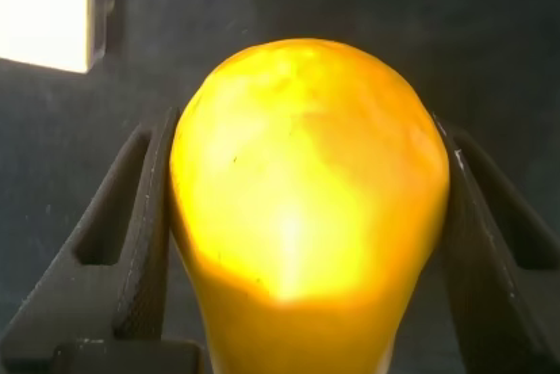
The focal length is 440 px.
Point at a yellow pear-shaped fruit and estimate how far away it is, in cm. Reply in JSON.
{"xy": [310, 167], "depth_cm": 8.5}
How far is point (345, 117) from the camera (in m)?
0.091
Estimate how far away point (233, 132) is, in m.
0.092
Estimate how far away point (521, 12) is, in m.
0.151
